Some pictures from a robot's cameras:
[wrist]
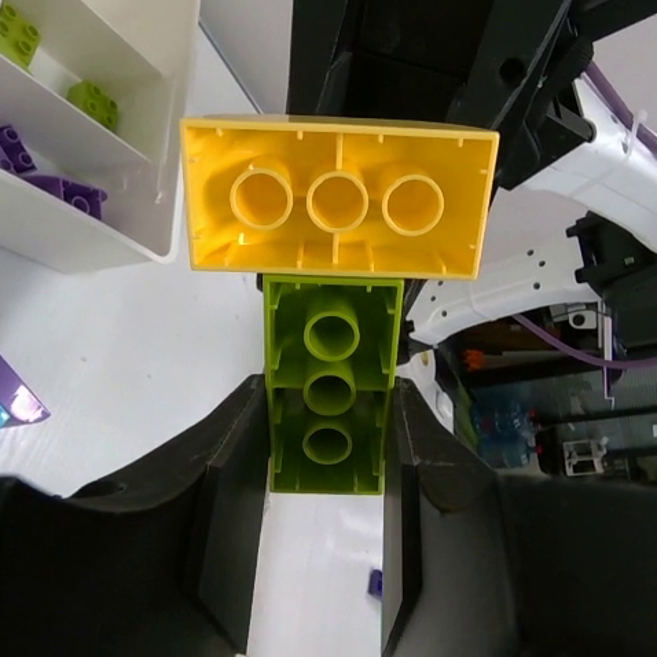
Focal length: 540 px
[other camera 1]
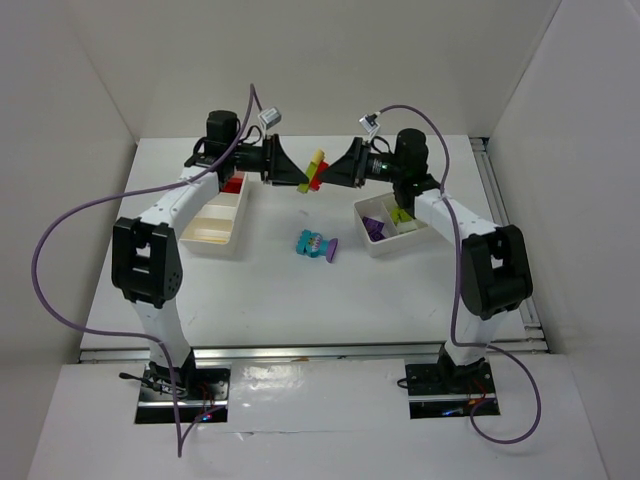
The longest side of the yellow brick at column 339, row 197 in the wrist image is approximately 2.4 inches.
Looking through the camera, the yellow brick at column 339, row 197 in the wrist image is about 4.4 inches away.
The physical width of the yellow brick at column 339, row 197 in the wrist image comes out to 1.2 inches.
